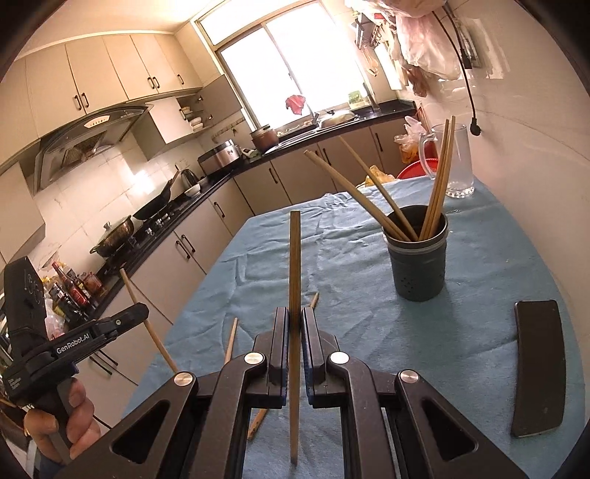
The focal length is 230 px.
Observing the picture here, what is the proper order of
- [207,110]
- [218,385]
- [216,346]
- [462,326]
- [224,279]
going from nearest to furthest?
[218,385], [462,326], [216,346], [224,279], [207,110]

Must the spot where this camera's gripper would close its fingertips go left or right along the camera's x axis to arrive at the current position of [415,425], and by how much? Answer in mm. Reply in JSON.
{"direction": "right", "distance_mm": 34}

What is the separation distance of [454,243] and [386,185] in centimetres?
29.2

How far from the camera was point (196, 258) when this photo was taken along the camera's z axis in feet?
4.160

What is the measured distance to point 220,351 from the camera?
334 millimetres

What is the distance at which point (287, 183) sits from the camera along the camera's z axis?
1621 millimetres

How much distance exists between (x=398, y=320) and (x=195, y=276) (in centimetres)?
120.8

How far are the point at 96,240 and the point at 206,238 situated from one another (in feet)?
2.658

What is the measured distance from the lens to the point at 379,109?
1358 mm

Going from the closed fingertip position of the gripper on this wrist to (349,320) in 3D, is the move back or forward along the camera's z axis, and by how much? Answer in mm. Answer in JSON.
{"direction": "forward", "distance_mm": 159}

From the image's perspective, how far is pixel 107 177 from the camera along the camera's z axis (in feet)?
3.870

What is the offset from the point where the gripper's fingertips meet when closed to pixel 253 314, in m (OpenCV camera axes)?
(-0.064, 0.066, 0.247)

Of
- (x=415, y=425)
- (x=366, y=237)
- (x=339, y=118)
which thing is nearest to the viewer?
(x=415, y=425)

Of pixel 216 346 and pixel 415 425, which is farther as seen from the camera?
pixel 216 346

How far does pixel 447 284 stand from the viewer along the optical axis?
254 millimetres

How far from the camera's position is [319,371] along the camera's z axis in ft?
0.244

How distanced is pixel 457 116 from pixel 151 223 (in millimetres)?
1688

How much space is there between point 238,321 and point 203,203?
1.200 metres

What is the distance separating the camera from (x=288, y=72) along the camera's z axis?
154.3cm

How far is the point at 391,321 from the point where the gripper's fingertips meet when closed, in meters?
0.187

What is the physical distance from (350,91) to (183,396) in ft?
6.982

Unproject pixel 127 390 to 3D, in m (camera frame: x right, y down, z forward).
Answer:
(-0.750, 0.623, 0.690)

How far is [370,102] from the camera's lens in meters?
1.460

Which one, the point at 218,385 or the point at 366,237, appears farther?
the point at 366,237

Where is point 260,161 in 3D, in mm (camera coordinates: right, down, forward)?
(-222, -683, 1558)

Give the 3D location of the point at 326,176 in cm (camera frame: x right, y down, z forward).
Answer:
(25.3, -54.8, 150.9)

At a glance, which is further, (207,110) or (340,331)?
(207,110)
